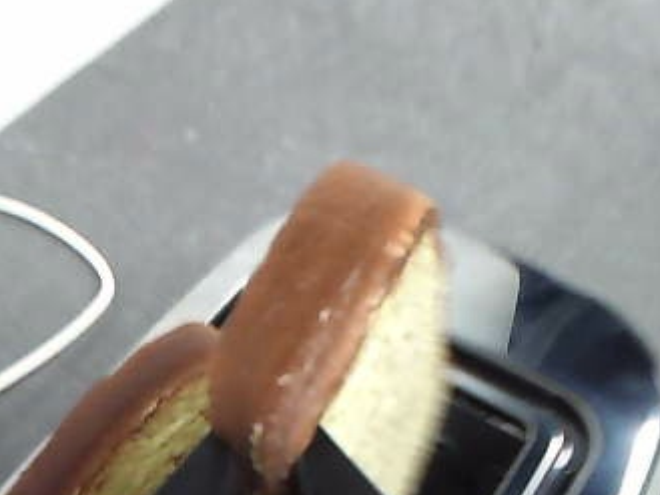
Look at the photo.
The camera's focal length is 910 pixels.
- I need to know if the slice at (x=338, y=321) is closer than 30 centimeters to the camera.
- yes
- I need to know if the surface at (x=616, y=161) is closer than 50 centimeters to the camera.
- no
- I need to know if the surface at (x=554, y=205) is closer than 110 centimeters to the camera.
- yes
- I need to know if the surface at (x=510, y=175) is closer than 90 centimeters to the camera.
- yes
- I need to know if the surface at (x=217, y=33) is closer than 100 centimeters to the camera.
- yes
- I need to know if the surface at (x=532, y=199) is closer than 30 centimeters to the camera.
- no
